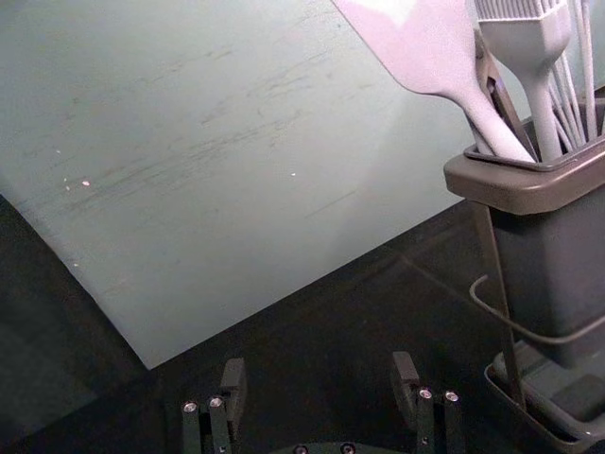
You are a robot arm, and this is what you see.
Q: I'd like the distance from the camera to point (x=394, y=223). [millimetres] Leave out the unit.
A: 835
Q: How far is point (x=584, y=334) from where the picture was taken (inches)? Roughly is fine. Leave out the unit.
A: 10
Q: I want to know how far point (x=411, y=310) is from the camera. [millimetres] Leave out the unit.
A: 448
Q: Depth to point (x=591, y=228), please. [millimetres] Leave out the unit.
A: 230
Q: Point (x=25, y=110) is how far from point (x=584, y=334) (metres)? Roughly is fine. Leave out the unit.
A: 0.72
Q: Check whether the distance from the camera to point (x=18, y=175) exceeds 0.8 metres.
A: No
